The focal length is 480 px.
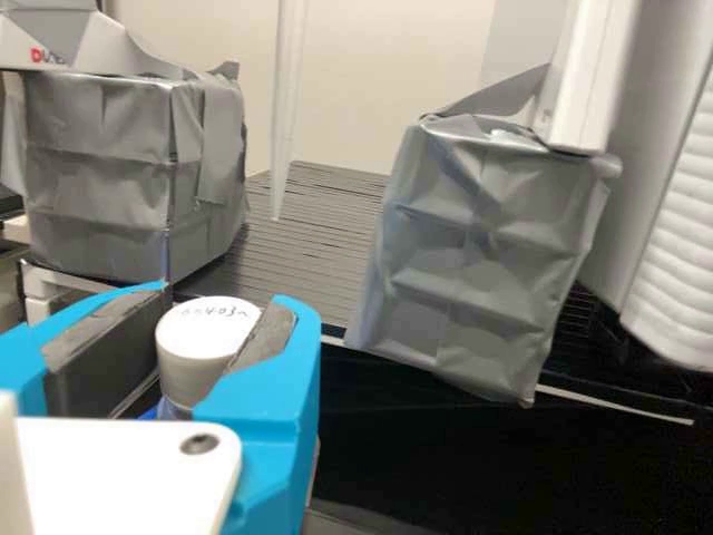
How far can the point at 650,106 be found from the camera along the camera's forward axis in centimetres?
21.9

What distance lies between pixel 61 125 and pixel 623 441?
1.123 feet

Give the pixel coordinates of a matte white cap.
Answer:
(207, 329)

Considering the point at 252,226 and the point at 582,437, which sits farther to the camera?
the point at 252,226

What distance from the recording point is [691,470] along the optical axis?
0.842ft

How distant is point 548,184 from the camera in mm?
194

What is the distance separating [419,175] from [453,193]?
0.054ft

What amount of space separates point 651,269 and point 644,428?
0.335ft

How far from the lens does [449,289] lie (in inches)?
8.66

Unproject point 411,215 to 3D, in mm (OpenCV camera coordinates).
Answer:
(24, -23, 212)

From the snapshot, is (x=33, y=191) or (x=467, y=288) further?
(x=33, y=191)

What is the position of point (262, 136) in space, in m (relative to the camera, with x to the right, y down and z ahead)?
(-0.148, -0.209, 0.771)

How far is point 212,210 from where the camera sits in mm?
306

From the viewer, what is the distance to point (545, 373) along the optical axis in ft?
0.840

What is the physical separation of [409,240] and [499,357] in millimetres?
69

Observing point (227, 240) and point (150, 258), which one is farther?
point (227, 240)

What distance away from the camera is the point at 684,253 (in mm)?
186

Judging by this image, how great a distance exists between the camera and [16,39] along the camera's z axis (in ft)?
0.786
